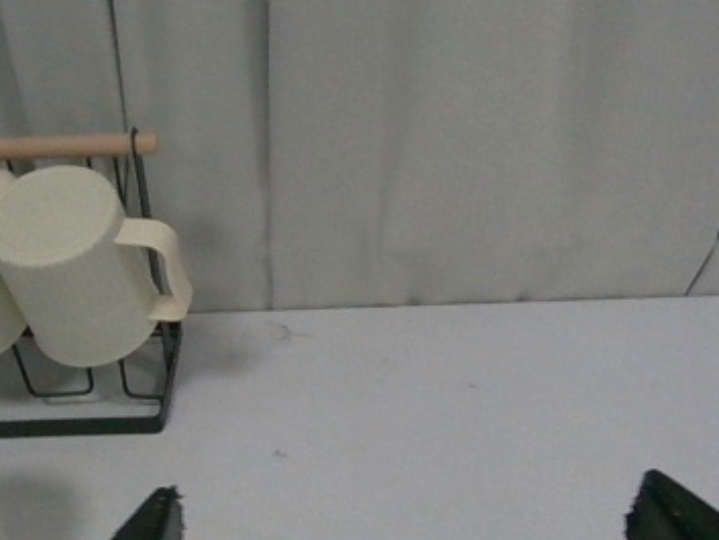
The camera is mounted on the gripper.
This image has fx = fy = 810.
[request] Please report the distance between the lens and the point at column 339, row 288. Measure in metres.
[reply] The depth is 0.639 metres.
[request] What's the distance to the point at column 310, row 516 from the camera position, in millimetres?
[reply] 451 millimetres from the camera.
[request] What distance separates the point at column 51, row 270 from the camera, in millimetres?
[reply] I'd estimate 412 millimetres.
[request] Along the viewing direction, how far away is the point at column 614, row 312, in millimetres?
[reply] That's 658 millimetres.
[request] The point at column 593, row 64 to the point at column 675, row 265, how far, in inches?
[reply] I'd say 7.6 inches.
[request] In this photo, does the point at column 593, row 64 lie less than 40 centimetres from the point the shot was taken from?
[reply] No.
